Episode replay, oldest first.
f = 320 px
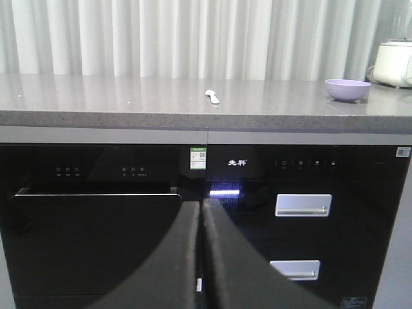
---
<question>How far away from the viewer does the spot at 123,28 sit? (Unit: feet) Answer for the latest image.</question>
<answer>4.5 feet</answer>
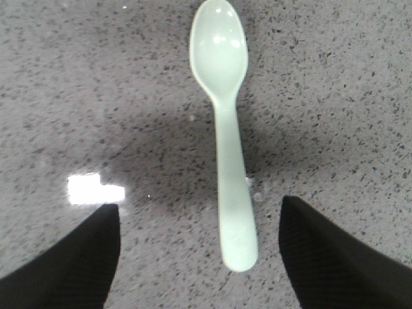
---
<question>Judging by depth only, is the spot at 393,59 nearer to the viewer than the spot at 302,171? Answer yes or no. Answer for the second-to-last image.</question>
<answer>no</answer>
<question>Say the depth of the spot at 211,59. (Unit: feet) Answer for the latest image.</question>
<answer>0.6 feet</answer>
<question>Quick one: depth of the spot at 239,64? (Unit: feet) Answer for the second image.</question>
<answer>0.6 feet</answer>
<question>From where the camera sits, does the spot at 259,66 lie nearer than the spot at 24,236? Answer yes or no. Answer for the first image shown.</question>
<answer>no</answer>
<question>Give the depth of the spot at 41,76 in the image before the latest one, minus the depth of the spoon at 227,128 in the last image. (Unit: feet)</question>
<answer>3.8 feet</answer>
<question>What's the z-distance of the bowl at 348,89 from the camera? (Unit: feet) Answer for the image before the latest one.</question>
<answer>3.2 feet</answer>
